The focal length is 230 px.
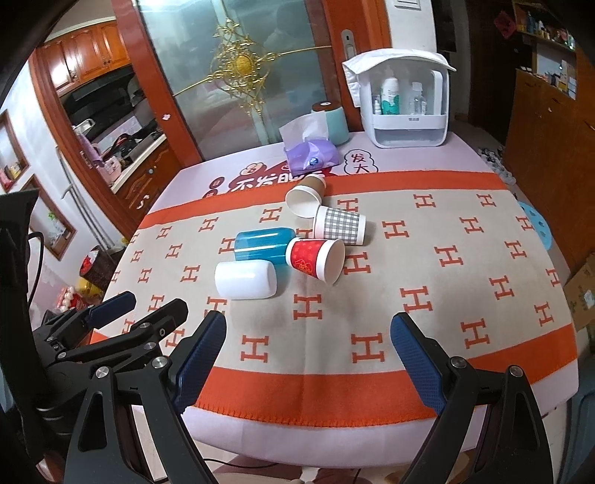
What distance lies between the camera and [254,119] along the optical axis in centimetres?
74.3

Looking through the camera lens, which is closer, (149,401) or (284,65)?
(149,401)

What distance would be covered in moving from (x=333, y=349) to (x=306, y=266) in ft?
0.433

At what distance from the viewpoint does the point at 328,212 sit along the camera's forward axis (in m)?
0.385

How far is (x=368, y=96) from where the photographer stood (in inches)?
19.45

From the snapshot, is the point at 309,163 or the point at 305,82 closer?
the point at 309,163

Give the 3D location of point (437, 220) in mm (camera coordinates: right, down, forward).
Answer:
(267, -70, 411)

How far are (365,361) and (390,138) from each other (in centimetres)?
60.9

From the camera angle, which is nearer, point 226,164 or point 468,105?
point 226,164

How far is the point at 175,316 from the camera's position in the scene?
0.461 ft

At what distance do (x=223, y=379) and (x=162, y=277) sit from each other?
30.6cm

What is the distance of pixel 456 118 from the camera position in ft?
7.090

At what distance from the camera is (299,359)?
31.0 cm

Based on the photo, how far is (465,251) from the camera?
0.355m

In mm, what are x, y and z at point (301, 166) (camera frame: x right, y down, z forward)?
(-14, -235, 572)

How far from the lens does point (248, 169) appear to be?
0.687m

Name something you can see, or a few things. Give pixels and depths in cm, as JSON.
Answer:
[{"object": "white plastic cup", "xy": [245, 279], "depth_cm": 35.0}, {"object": "purple tissue pack", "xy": [311, 158], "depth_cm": 56.6}, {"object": "brown paper cup", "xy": [305, 197], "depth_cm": 45.1}, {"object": "white organiser box", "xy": [405, 100], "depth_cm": 50.2}, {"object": "red paper cup", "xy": [316, 258], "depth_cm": 33.9}, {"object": "grey checked paper cup", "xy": [339, 225], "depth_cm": 37.8}]

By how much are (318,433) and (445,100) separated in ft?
2.683
